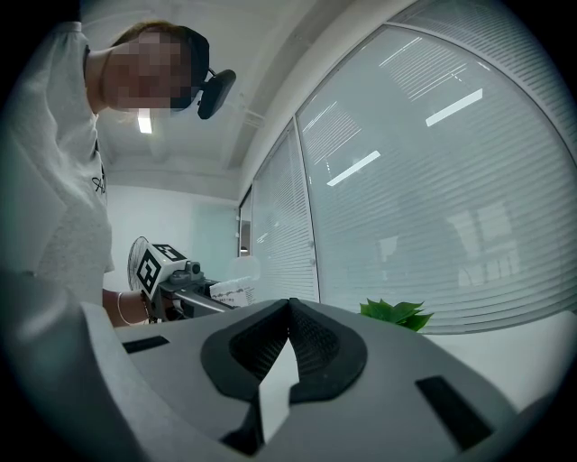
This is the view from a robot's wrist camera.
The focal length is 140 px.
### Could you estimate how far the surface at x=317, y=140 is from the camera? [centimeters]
The surface at x=317, y=140 sits about 76.4cm away.

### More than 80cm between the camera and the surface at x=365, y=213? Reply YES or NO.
NO

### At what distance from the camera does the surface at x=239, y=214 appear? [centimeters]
Estimated at 259.8cm.

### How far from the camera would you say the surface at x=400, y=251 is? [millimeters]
376mm from the camera.

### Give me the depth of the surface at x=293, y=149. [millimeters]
Roughly 1025mm from the viewpoint.

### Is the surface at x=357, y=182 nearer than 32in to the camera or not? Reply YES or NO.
YES

